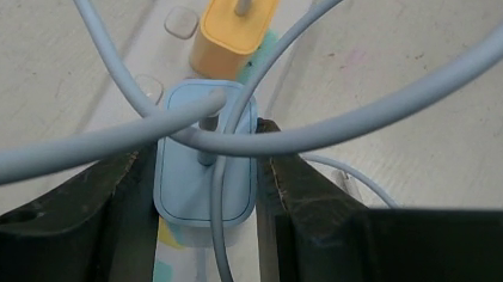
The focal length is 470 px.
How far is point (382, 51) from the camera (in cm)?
28.7
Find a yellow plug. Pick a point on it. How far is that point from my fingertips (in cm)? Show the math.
Where the fingertips would meet: pixel (209, 131), depth ≈ 14.9 cm
Yellow plug: pixel (228, 37), depth ≈ 19.6 cm
Forward = object depth - fingertip depth = 19.6 - 14.9 = 4.7 cm
Right of the fingertips ≈ 0.6 cm
Down from the fingertips ≈ -3.4 cm
Straight-line distance = √(forward² + right² + down²) = √(4.7² + 0.6² + (-3.4)²) = 5.8 cm
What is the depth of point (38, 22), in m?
0.266
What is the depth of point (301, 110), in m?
0.268
